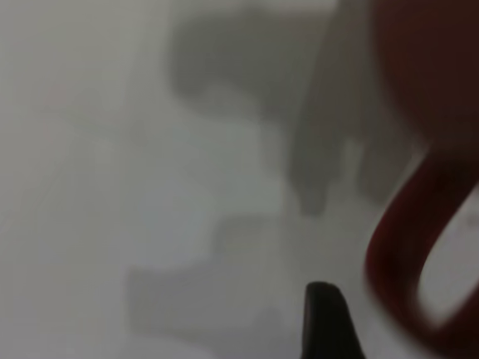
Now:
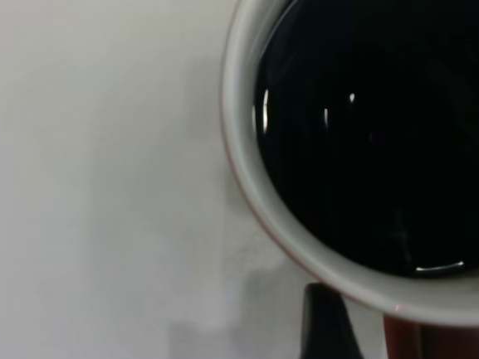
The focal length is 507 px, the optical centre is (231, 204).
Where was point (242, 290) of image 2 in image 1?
out of view
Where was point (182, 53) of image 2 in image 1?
out of view
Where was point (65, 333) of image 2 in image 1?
out of view
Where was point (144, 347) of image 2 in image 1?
out of view
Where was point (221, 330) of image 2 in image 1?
out of view
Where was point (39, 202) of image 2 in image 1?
out of view
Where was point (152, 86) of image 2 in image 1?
out of view
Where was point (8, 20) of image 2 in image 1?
out of view
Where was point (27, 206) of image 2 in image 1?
out of view
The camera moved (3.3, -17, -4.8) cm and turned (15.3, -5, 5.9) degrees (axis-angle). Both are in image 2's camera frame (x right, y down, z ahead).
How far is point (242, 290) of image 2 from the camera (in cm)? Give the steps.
Match in image 1: out of view, so can't triangulate
Depth by eye ≈ 21.7 cm
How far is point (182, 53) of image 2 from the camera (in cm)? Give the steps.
Match in image 1: out of view, so can't triangulate
Depth by eye ≈ 21.3 cm
